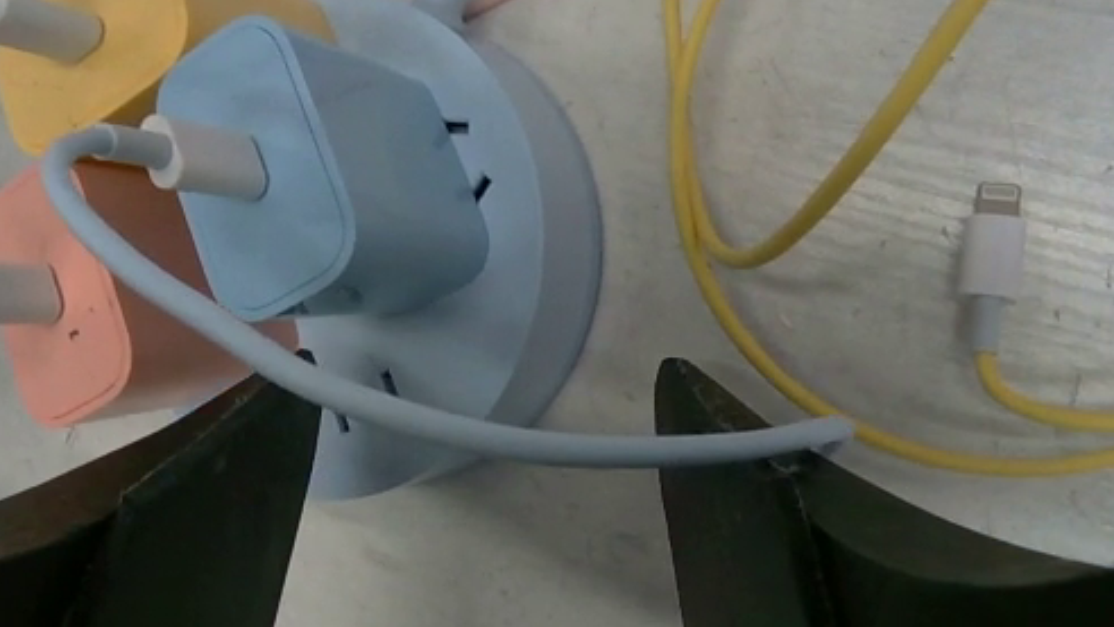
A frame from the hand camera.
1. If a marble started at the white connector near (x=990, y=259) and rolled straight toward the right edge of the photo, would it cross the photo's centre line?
No
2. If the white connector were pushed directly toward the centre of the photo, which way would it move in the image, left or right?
Left
